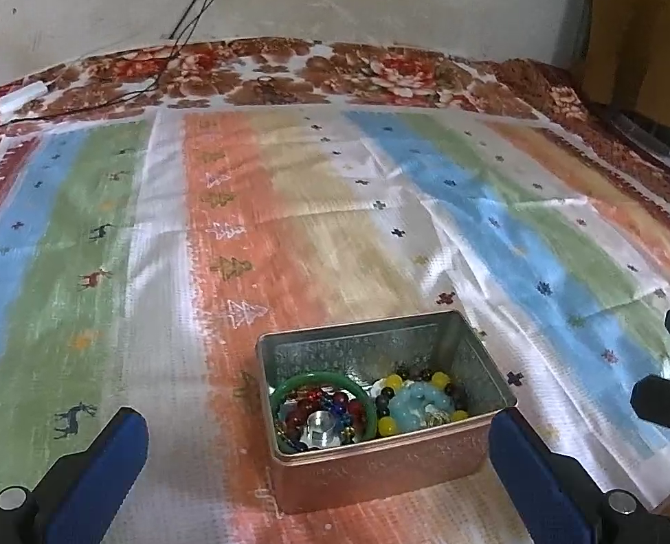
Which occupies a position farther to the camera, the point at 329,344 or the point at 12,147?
the point at 12,147

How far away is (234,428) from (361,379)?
3.80 inches

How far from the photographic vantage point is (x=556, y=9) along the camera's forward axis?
1111mm

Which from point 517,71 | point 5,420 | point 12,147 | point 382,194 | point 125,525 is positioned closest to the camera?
point 125,525

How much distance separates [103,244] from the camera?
1.324 ft

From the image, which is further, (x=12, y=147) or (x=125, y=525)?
(x=12, y=147)

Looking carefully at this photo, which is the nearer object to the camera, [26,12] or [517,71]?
[26,12]

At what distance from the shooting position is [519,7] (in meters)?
1.095

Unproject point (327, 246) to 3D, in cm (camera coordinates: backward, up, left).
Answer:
(-44.6, 2.7, 0.8)

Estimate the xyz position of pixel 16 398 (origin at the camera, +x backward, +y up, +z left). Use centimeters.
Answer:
(-24.3, -9.3, 24.2)

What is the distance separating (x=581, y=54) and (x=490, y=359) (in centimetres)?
141.0

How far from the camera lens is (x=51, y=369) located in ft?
0.892

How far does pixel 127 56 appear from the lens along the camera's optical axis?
2.981 feet

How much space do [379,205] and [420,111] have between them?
489 millimetres

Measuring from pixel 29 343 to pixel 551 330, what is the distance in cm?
48.2

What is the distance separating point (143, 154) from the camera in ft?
1.937

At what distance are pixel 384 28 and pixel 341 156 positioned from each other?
705 millimetres

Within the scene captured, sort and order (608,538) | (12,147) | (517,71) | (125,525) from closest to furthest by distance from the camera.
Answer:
(608,538) < (125,525) < (12,147) < (517,71)

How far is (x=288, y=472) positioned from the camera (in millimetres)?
189

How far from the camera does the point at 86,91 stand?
805mm

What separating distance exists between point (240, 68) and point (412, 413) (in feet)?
3.092

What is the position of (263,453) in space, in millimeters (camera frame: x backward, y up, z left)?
(-251, -116, 45)

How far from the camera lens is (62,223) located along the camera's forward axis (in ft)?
1.414
